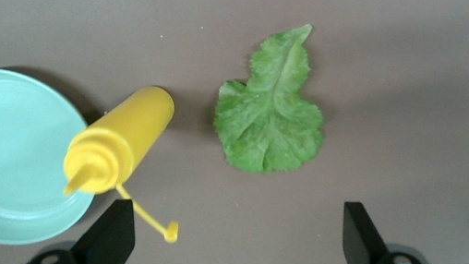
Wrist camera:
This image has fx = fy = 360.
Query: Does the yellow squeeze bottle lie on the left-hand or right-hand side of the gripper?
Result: left
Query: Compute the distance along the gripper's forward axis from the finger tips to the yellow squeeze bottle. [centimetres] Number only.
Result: 7.7
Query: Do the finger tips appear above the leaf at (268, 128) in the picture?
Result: no
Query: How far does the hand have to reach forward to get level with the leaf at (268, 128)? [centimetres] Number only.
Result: 22.3
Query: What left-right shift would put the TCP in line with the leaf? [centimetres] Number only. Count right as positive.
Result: +1.6
